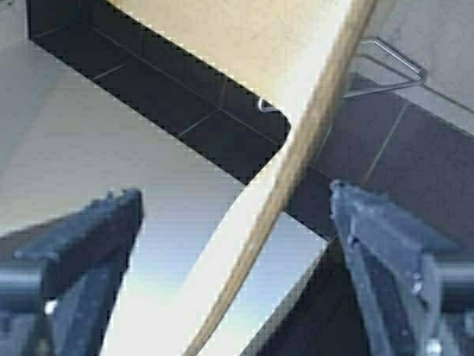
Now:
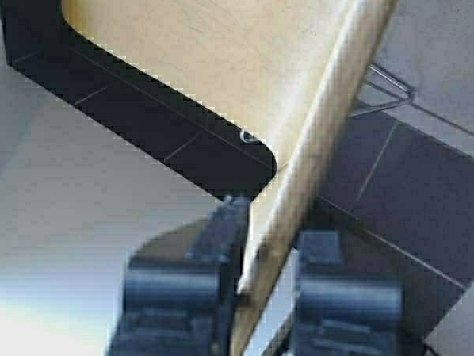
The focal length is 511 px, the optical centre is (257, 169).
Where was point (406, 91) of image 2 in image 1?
[418, 73]
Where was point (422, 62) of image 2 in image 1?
[434, 44]
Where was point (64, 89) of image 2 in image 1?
[83, 64]
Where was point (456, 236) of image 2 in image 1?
[460, 217]
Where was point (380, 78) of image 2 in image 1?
[393, 60]
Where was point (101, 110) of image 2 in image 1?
[119, 86]
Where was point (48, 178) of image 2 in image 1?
[67, 148]
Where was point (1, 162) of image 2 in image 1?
[23, 130]
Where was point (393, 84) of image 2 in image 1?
[406, 65]
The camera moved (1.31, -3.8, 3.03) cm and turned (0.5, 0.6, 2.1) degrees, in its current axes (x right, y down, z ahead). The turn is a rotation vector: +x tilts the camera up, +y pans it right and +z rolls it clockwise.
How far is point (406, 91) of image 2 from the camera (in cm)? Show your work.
Same point in image 1: (418, 73)
Lens distortion: small
With the camera's turn undone = (418, 73) rotated by (-0.5, -0.6, -2.1) degrees = (408, 72)
Disparity in y = 72 - 91 = -19 px
Pixels from centre = 72 - 169 = -97 px
Depth = (focal length * move down - pixels from centre * move ahead) / disparity = (511 * (-3.8) - (-97) * 3.03) / (-19) = (-1941.8 - (-293.91)) / (-19) = -1647.89 / (-19) = 86.7 cm
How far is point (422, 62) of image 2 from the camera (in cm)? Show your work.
Same point in image 1: (434, 44)
Lens distortion: small
With the camera's turn undone = (434, 44) rotated by (-0.5, -0.6, -2.1) degrees = (423, 43)
Disparity in y = 43 - 62 = -19 px
Pixels from centre = 43 - 169 = -126 px
Depth = (focal length * move down - pixels from centre * move ahead) / disparity = (511 * (-3.8) - (-126) * 3.03) / (-19) = (-1941.8 - (-381.78)) / (-19) = -1560.02 / (-19) = 82.1 cm
